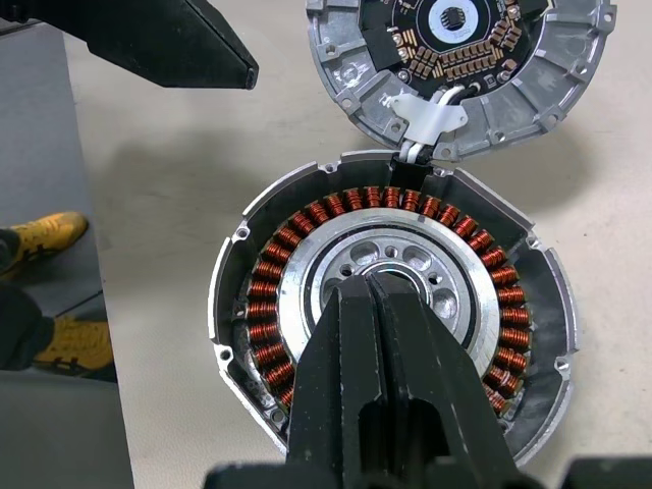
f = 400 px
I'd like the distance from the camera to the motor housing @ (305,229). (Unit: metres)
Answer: The camera is separated from the motor housing @ (305,229) by 0.116 metres.
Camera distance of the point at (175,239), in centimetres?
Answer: The point at (175,239) lies at roughly 14.6 centimetres from the camera.
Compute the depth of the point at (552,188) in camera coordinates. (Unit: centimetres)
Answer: The range from the camera to the point at (552,188) is 15.6 centimetres.
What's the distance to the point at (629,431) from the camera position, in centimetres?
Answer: The z-distance from the camera to the point at (629,431) is 11.8 centimetres.
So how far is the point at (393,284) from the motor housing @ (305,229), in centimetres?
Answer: The segment joining the point at (393,284) and the motor housing @ (305,229) has a length of 3.4 centimetres.
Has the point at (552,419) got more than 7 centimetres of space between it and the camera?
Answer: Yes.
